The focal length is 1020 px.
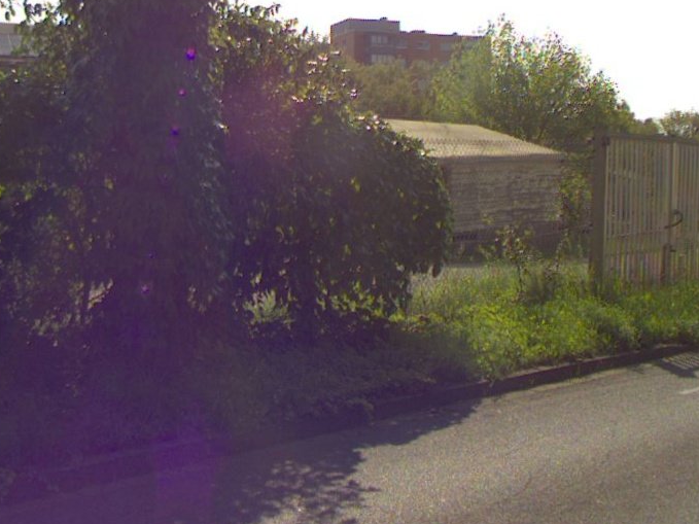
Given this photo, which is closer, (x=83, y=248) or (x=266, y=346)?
(x=83, y=248)

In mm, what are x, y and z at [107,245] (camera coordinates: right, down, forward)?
(-1632, -104, 6748)

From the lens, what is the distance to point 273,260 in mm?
8080

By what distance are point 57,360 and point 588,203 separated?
7.21 m

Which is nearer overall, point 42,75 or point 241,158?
point 42,75

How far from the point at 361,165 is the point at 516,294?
318 cm

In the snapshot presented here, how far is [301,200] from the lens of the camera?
8701mm

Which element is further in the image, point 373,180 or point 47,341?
point 373,180

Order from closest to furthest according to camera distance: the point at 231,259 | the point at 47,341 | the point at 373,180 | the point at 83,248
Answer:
the point at 47,341 → the point at 83,248 → the point at 231,259 → the point at 373,180

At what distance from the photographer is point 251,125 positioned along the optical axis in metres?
7.96

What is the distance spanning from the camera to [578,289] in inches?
489

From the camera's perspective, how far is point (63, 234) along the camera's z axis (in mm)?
6805

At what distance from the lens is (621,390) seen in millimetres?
8980

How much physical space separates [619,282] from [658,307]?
882mm

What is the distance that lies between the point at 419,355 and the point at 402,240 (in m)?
1.12

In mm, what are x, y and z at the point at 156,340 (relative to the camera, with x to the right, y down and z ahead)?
(-1273, 503, 6666)

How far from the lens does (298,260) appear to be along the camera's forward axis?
27.6 feet

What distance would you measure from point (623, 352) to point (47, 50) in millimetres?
6217

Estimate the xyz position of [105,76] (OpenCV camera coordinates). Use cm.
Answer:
(-156, -114, 637)

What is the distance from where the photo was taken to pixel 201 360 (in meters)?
7.11

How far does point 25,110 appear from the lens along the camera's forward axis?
6.62m

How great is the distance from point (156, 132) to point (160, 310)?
111 cm

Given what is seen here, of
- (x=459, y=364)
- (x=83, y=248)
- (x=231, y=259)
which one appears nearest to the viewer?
(x=83, y=248)
